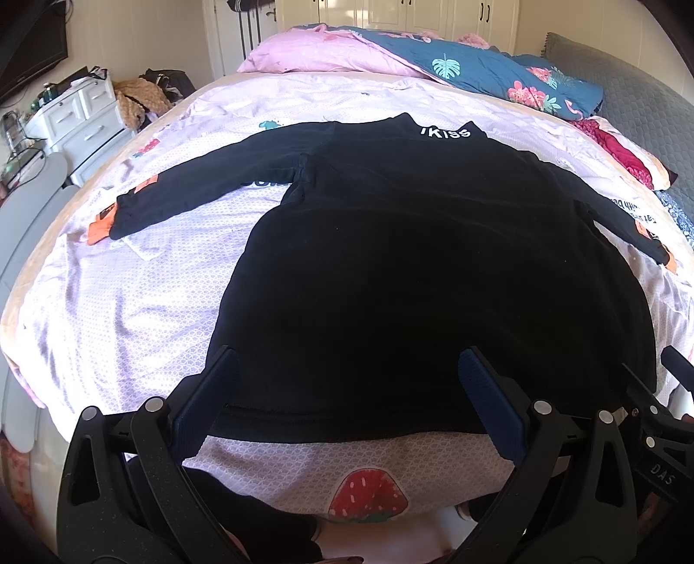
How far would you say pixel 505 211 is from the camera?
0.829 feet

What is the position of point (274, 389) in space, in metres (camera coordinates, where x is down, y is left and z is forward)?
(0.064, 0.041, 0.139)

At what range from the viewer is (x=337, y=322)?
0.537 ft

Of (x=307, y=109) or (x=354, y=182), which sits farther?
(x=307, y=109)

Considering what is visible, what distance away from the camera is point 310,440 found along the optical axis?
130mm

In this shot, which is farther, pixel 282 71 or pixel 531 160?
pixel 282 71

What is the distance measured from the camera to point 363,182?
27.6 cm

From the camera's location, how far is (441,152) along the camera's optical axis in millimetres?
337

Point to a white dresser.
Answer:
(78, 117)

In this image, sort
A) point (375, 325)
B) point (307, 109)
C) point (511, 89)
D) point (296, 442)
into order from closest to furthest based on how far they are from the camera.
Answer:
point (296, 442) < point (375, 325) < point (307, 109) < point (511, 89)

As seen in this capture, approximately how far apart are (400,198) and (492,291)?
132 millimetres

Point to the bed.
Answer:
[109, 304]

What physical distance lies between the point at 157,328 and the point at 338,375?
0.480 ft

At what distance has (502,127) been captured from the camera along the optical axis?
46.1cm

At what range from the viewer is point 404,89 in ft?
1.967

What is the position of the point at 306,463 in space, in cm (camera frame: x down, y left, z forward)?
(11.1, 2.4, 12.9)

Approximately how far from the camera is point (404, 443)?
0.136m

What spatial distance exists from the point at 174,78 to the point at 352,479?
245.4 cm
